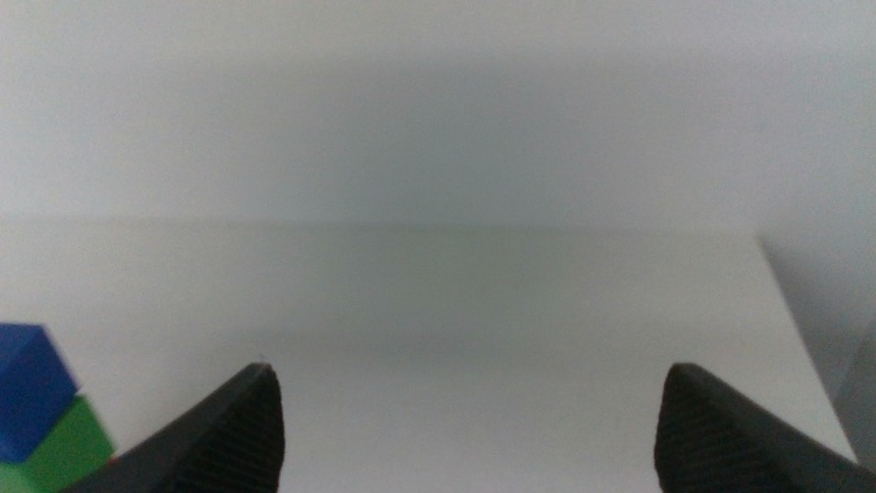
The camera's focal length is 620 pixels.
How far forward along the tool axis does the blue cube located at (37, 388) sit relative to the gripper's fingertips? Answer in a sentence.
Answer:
Along the tool axis, the blue cube located at (37, 388) sits beyond the tool tip by 17.7 centimetres.
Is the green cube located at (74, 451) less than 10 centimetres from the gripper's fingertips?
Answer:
no
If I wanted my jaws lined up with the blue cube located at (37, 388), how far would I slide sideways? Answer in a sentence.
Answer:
I need to move sideways to line up with the blue cube located at (37, 388), and the move is 21.6 centimetres to the left.
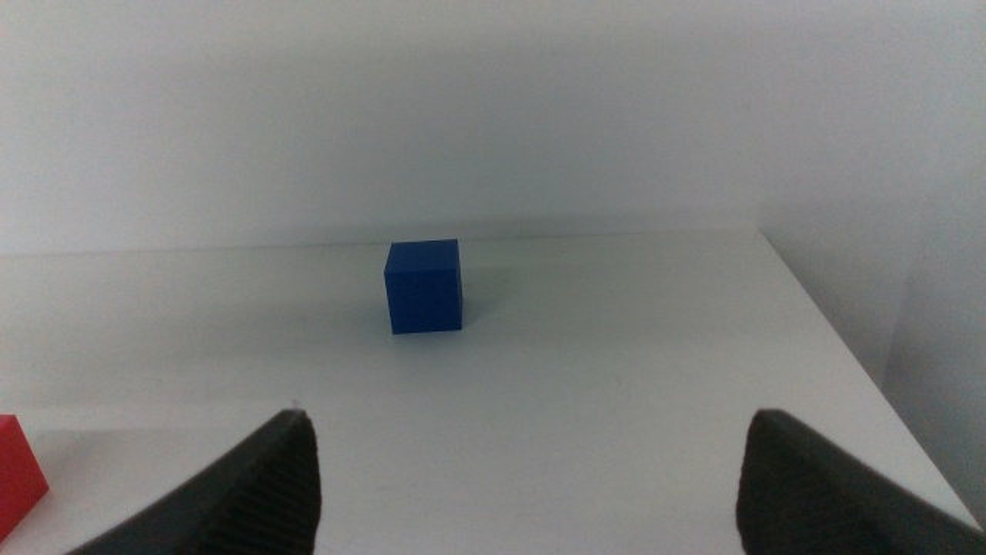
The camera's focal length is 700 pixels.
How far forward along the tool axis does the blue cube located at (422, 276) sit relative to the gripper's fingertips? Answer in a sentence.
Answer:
Along the tool axis, the blue cube located at (422, 276) sits beyond the tool tip by 35.4 centimetres.
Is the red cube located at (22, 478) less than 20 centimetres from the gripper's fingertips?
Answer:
no
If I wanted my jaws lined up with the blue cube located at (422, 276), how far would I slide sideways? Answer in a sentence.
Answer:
I need to move sideways to line up with the blue cube located at (422, 276), and the move is 5.7 centimetres to the left.
